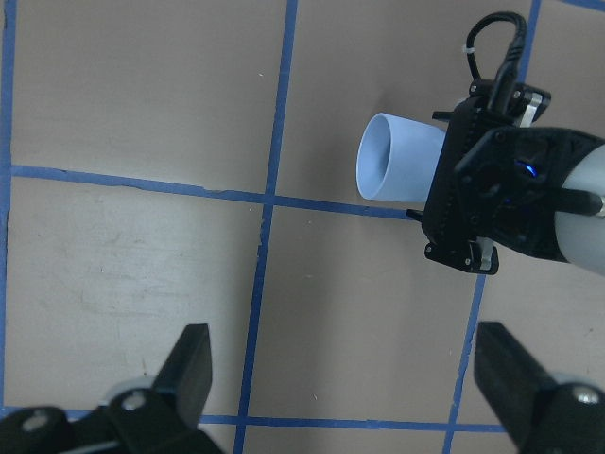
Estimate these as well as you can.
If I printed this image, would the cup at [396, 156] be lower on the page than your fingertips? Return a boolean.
false

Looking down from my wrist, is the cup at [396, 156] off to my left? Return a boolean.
false

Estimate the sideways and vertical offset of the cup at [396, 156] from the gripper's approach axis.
5.5 cm to the right / 5.1 cm up

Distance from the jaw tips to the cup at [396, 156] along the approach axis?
22.3 cm

